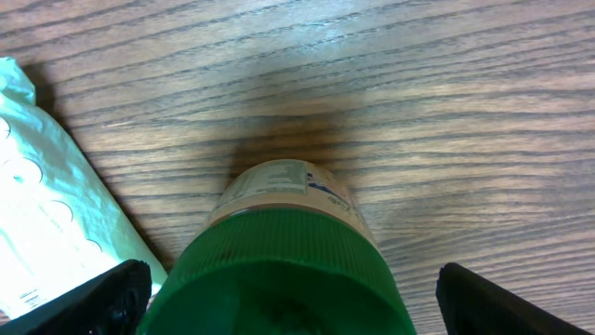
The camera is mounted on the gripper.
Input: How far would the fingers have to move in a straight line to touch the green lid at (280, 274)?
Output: around 4.2 cm
